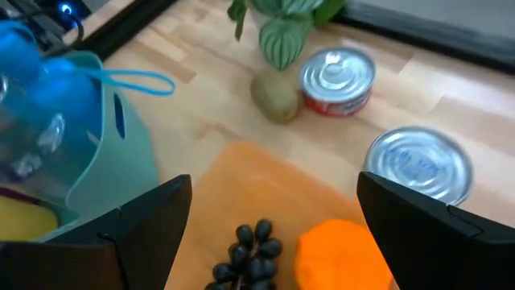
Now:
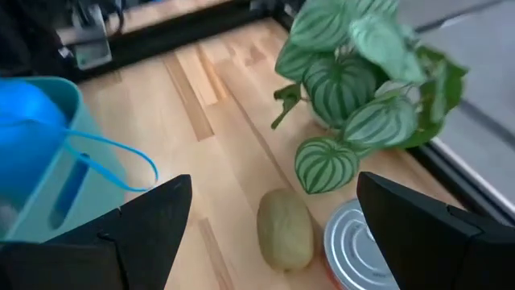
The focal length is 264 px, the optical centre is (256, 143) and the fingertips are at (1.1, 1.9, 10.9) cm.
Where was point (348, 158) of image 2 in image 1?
[295, 28]
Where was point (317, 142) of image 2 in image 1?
[270, 26]
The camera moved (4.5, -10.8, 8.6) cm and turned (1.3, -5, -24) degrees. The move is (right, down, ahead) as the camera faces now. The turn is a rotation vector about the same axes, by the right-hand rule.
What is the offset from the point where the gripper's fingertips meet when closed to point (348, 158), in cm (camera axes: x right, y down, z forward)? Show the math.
Same point in image 1: (295, 28)
Lens distortion: small
Corrected for the turn = (295, 28) rotated by (-1.3, 5, 24) degrees = (361, 63)
Parallax in y = 63 - 158 = -95 px
Pixels from centre = 63 - 143 = -80 px
Depth = (focal length × move down - pixels from centre × move ahead) / parallax = (264 × (-10.8) - (-80) × 8.6) / (-95) = (-2851.2 - (-688)) / (-95) = -2163.2 / (-95) = 22.8 cm
Right of the camera = (x - centre x) × depth / focal length = (348 - 256) × 22.8 / 264 = 7.9 cm
Down from the camera = (y - centre y) × depth / focal length = (158 - 143) × 22.8 / 264 = 1.3 cm
Offset = (right, down, depth) - fingertips = (7.9, 1.3, 22.8) - (1.1, 1.9, 10.9) = (6.8, -0.6, 11.9) cm
Between the fingers? no
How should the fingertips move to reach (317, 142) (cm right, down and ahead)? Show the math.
Same point in image 1: (270, 26)
Lens distortion: small
Corrected for the turn = (270, 26) rotated by (-1.3, 5, 24) degrees = (338, 52)
Parallax in y = 52 - 142 = -90 px
Pixels from centre = 52 - 143 = -91 px
Depth = (focal length × move down - pixels from centre × move ahead) / parallax = (264 × (-10.8) - (-91) × 8.6) / (-90) = (-2851.2 - (-782.6)) / (-90) = -2068.6 / (-90) = 23.0 cm
Right of the camera = (x - centre x) × depth / focal length = (317 - 256) × 23.0 / 264 = 5.3 cm
Down from the camera = (y - centre y) × depth / focal length = (142 - 143) × 23.0 / 264 = -0.1 cm
Offset = (right, down, depth) - fingertips = (5.3, -0.1, 23.0) - (1.1, 1.9, 10.9) = (4.2, -2.0, 12.1) cm
Between the fingers? no
